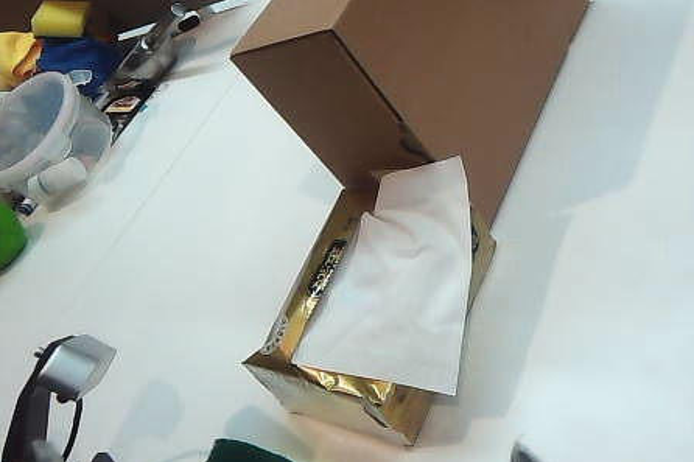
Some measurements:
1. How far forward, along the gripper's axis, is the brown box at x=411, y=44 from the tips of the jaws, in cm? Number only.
31.2
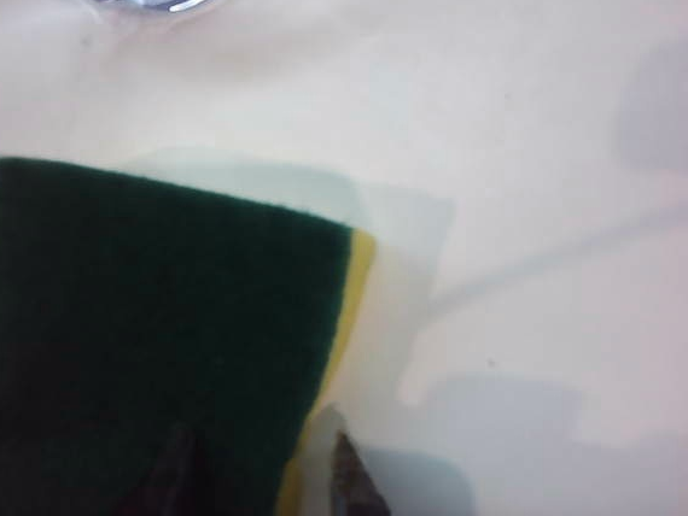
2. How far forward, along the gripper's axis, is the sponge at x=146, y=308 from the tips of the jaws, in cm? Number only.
2.8
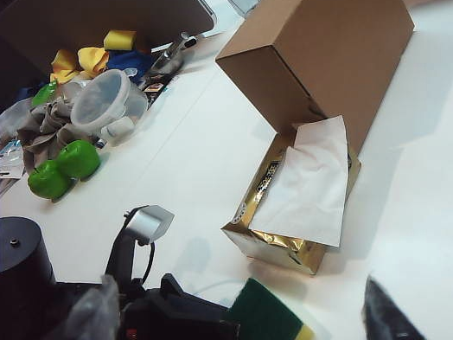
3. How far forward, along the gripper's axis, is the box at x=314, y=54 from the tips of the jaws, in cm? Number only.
31.5
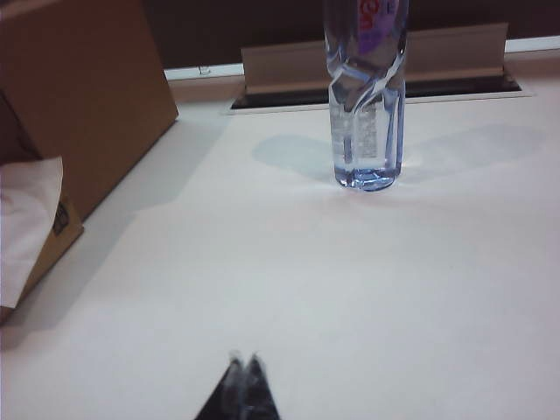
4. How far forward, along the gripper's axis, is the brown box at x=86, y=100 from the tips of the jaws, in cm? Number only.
31.4
